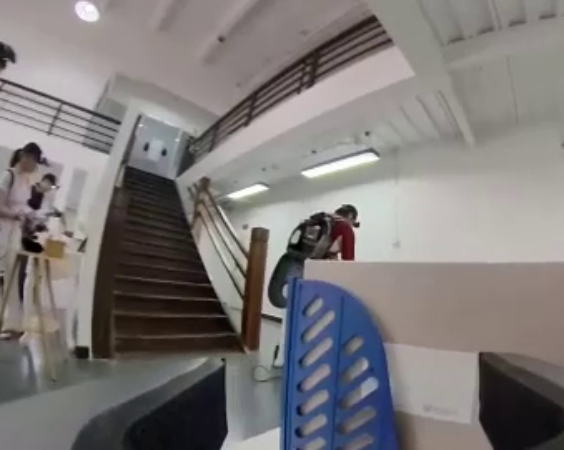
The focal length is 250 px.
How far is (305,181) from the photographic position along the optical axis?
4513 millimetres

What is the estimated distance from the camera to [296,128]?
2.724 metres

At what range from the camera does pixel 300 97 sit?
2.777m

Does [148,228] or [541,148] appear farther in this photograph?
[148,228]

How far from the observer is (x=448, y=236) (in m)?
2.315

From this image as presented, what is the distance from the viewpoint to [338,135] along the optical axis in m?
3.106

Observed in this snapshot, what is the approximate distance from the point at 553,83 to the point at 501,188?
3.918 ft

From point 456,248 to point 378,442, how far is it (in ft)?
8.971

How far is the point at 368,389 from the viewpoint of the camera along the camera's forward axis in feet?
0.530

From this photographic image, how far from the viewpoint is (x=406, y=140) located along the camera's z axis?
285.1 centimetres

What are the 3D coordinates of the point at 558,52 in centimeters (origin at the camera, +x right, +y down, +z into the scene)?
(204.6, -147.9, 96.6)

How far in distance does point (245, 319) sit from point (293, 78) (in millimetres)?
3289

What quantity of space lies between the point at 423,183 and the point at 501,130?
3.750 feet

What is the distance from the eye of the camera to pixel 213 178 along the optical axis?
15.488 ft

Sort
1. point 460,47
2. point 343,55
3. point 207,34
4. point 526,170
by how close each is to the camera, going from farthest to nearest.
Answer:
point 207,34 > point 343,55 > point 526,170 > point 460,47

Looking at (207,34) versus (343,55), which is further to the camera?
(207,34)

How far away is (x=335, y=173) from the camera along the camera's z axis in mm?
3952

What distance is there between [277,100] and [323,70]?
91.1cm

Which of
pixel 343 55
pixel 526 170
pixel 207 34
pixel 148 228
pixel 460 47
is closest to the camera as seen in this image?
pixel 460 47

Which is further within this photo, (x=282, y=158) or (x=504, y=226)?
(x=282, y=158)

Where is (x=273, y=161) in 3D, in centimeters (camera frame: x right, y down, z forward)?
(-15.7, -104.0, 416.9)

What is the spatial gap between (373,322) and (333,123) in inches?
103.29

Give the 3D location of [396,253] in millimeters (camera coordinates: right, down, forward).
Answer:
(1373, 347, 2792)
